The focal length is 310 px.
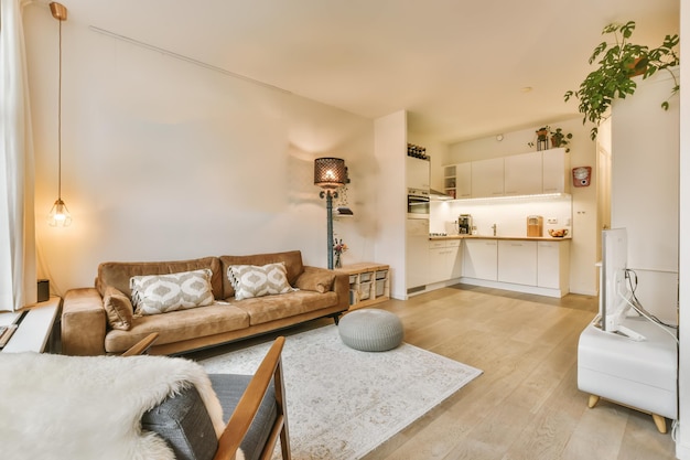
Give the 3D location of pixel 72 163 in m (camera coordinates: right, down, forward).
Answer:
(-2.33, -0.56, 2.67)

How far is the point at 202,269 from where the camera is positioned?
3.08 meters

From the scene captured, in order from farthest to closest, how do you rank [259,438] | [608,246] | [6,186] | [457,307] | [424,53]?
[457,307] → [424,53] → [6,186] → [608,246] → [259,438]

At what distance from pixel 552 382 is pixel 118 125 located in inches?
164

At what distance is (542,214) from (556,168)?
86 centimetres

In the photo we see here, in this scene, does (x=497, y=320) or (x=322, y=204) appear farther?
(x=322, y=204)

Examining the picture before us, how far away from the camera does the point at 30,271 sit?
2.26 meters

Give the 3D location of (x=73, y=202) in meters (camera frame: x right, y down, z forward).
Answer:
(-2.32, -0.24, 2.67)

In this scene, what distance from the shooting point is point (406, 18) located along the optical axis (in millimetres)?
2596

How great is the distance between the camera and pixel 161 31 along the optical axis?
279cm

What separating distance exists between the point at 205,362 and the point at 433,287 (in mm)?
3889

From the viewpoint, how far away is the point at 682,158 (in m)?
1.57

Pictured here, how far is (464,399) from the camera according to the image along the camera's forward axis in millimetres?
2037

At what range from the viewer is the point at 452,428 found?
1.75 m

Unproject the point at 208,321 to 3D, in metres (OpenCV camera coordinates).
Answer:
(-1.10, 0.74, 2.52)

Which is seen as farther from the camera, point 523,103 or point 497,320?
point 523,103

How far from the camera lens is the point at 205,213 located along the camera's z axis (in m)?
3.36

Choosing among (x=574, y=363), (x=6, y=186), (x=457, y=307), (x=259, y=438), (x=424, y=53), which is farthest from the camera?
(x=457, y=307)

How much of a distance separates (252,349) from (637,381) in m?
2.74

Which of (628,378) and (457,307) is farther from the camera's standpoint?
(457,307)

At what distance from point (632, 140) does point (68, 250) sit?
15.0ft

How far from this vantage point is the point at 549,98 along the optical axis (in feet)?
13.8

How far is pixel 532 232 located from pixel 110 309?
5.86 meters
